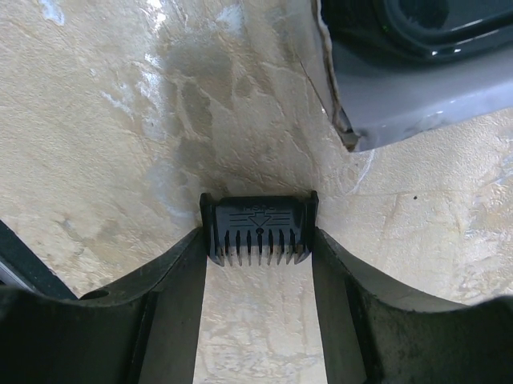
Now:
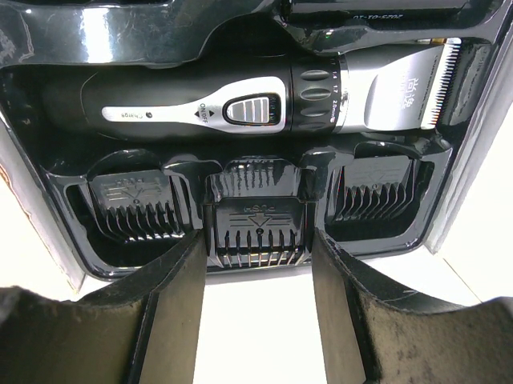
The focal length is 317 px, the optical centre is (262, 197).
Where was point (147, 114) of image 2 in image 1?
out of view
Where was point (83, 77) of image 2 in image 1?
out of view
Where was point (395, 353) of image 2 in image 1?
on the gripper
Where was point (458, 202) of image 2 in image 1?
out of view
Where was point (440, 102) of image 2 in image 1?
out of view
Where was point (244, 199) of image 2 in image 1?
moved
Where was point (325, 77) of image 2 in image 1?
out of view
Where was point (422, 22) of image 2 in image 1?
out of view
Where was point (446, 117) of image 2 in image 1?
out of view
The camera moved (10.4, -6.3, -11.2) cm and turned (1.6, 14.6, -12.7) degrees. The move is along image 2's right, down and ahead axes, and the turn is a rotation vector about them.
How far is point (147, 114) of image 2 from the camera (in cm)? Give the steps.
In image 1: out of view, so can't triangulate
Depth ≈ 12.7 cm
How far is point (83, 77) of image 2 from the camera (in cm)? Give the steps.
In image 1: out of view, so can't triangulate
Depth ≈ 11.9 cm
